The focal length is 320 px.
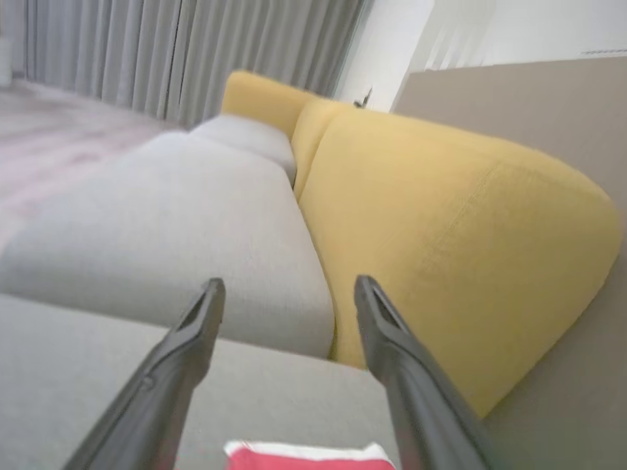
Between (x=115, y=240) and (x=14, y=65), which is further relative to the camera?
(x=14, y=65)

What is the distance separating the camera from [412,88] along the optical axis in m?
1.49

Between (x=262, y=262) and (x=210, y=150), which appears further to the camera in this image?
(x=210, y=150)

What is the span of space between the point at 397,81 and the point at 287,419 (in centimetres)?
170.5

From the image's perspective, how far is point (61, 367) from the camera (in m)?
0.25

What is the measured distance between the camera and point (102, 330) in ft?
1.00

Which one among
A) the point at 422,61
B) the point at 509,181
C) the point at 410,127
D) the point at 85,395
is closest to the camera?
the point at 85,395

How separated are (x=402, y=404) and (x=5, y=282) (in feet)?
1.96

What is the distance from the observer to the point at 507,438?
56.0cm

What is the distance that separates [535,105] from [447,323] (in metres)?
0.60

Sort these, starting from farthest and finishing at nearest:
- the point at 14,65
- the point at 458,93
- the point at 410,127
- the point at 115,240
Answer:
1. the point at 14,65
2. the point at 458,93
3. the point at 410,127
4. the point at 115,240

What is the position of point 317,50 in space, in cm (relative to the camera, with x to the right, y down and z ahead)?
(3.2, -173.9, 318.6)

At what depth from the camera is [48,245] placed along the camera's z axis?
1.463 feet

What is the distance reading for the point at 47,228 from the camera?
1.529 ft

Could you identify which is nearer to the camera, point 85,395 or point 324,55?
point 85,395

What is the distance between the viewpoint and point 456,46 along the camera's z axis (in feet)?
4.94

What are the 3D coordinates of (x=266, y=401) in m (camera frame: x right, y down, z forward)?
(-0.046, 0.164, 0.303)

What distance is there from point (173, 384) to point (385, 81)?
6.599 feet

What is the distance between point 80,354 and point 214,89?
3.40 metres

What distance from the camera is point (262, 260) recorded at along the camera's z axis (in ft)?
1.95

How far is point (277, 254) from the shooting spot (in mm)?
636

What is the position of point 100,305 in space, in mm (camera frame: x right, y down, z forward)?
(-324, 107, 454)

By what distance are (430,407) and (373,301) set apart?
0.04m
